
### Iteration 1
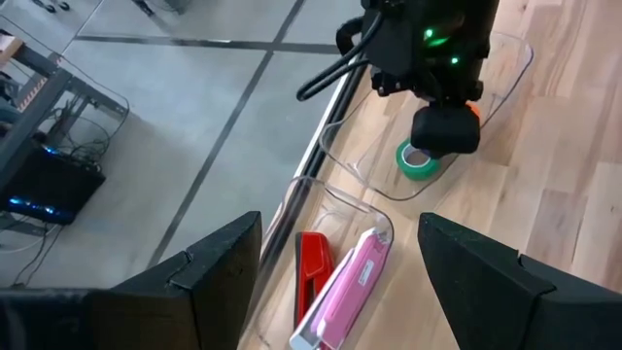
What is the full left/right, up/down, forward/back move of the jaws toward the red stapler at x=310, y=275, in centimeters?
My fingers reach the red stapler at x=310, y=275 once I move 1 centimeter to the left, 22 centimeters down and 26 centimeters forward.

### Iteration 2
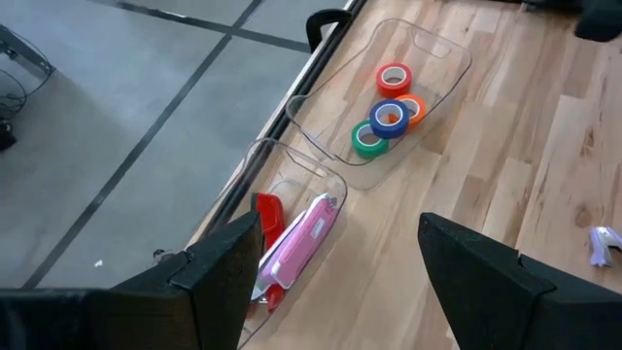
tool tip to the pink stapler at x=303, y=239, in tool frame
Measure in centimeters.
Relative to the jaws and in their own frame, the pink stapler at x=303, y=239 is 2 centimeters to the left, 15 centimeters down and 25 centimeters forward.
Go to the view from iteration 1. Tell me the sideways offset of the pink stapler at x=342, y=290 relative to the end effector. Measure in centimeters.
In the left-right direction, the pink stapler at x=342, y=290 is displaced from the claw by 2 centimeters to the right.

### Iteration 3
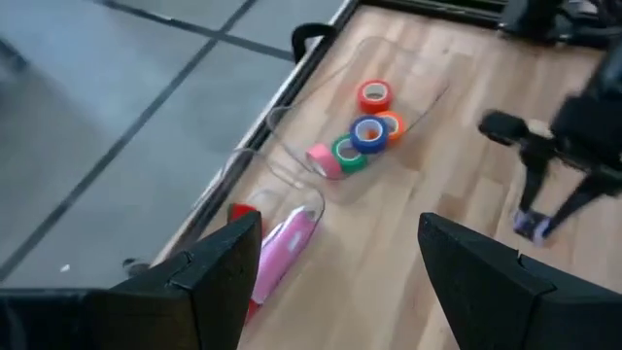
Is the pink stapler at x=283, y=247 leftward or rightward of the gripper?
The lateral correction needed for the pink stapler at x=283, y=247 is to the left.
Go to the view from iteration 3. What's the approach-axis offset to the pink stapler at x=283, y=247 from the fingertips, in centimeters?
The gripper's remaining advance to be level with the pink stapler at x=283, y=247 is 25 centimeters.
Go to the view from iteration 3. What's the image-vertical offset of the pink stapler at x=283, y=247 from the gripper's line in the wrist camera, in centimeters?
The TCP, moving up or down in the tool frame to center on the pink stapler at x=283, y=247, needs to go 16 centimeters down.
